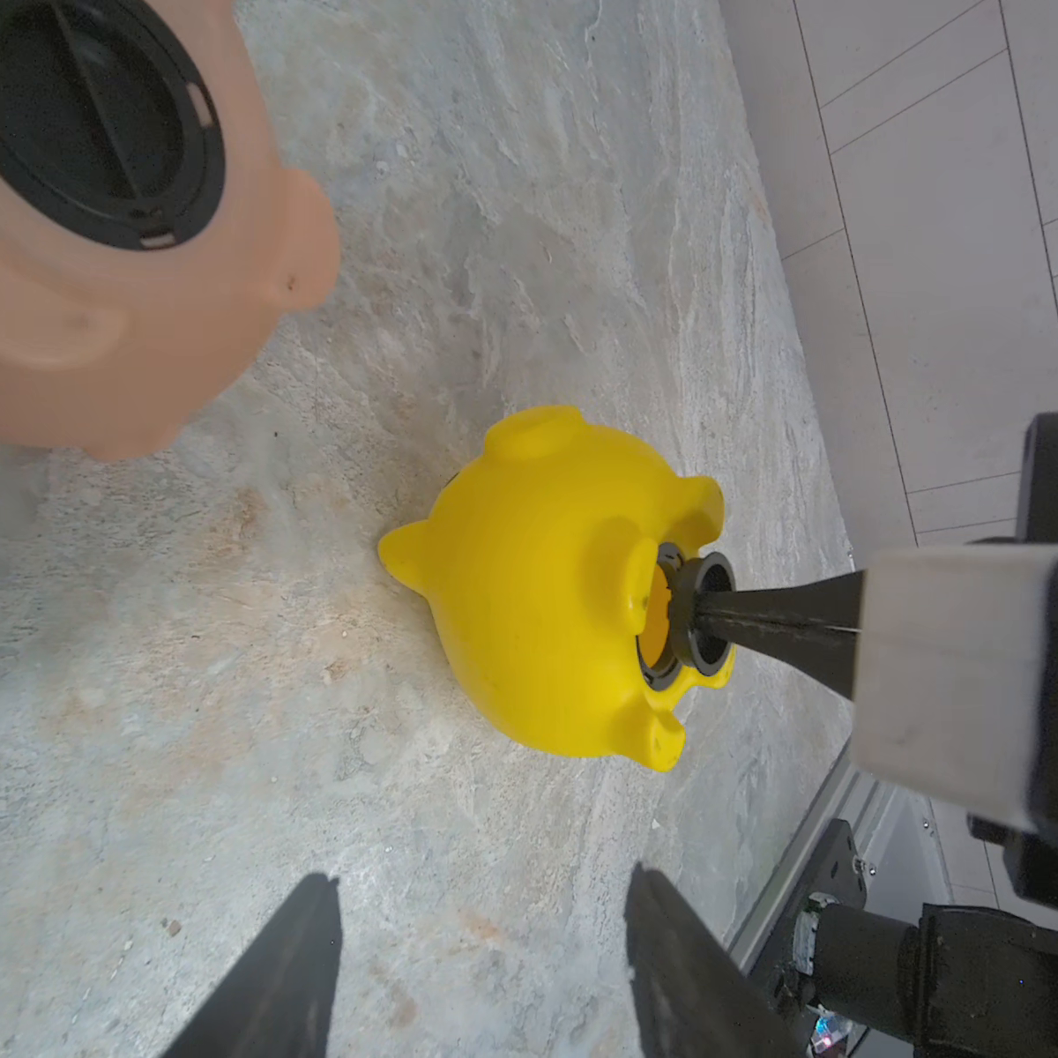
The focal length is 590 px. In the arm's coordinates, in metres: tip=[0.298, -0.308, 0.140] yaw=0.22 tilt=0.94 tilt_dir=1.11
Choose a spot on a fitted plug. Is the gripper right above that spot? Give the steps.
Fitted plug: pixel (78, 118)
Going straight down, the gripper lands at: (230, 795)
Offset right in the image ≈ -0.066 m
Offset up in the image ≈ 0.122 m
Image right, in the arm's axes = (cos(yaw), sin(yaw)) = (cos(0.22), sin(0.22)) = (0.976, 0.218)
Image up, in the arm's axes = (-sin(yaw), cos(yaw)) = (-0.218, 0.976)
Move = offset right × image right + offset up × image up = -0.066 × (0.976, 0.218) + 0.122 × (-0.218, 0.976) = (-0.091, 0.105) m
Target = tip + move = (0.298, -0.308) + (-0.091, 0.105) = (0.207, -0.203) m
Length of the move = √((-0.091)² + 0.105²) = 0.139 m
Lined up (within 0.02 m)? 0.139 ≥ 0.02, so no
